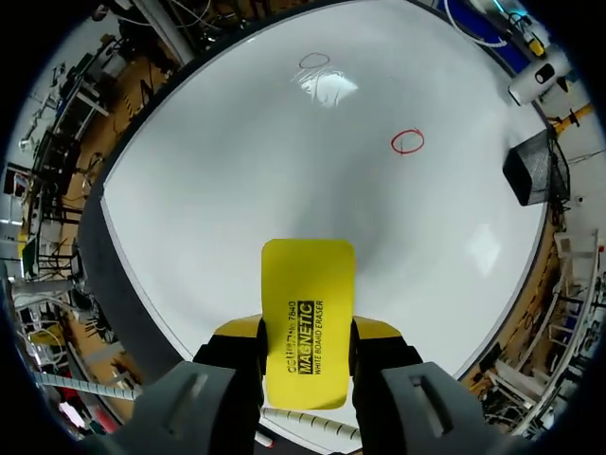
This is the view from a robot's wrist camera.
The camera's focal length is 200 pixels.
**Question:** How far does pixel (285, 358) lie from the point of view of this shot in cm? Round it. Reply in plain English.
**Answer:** Pixel (285, 358) sits about 8 cm away.

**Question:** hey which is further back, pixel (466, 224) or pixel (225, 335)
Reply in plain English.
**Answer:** Pixel (466, 224), I'd say.

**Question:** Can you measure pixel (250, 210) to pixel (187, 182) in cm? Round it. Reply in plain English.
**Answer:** That's roughly 9 cm.

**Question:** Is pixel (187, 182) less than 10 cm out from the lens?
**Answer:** no

